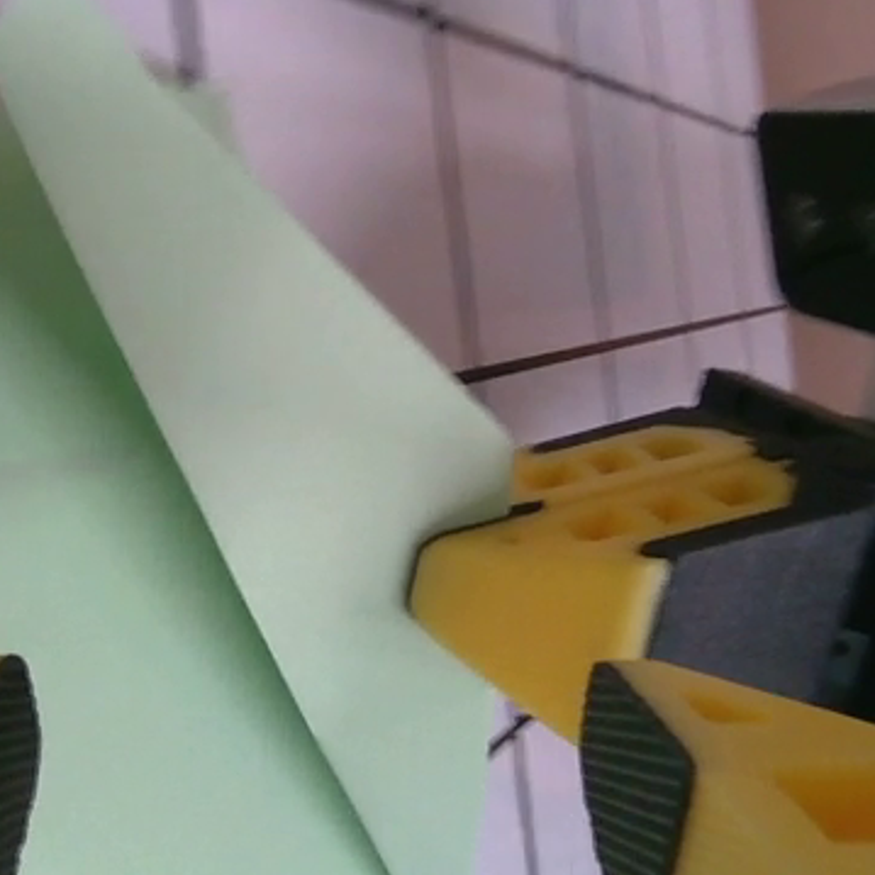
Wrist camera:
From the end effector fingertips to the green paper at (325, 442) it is 0.06 meters.
